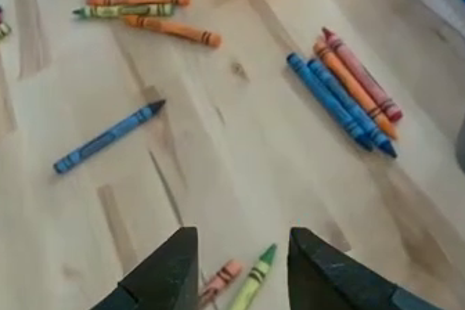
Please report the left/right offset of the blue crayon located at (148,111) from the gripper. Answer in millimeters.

For the blue crayon located at (148,111): 55 millimeters to the left.

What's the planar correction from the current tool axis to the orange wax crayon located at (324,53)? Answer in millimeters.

Aligning the claw with the orange wax crayon located at (324,53) in gripper coordinates takes 70 millimeters to the right and 26 millimeters up.

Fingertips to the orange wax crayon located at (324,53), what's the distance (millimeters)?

I estimate 244 millimeters.

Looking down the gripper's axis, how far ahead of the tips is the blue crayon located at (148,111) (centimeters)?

Looks like 22.4 centimeters.

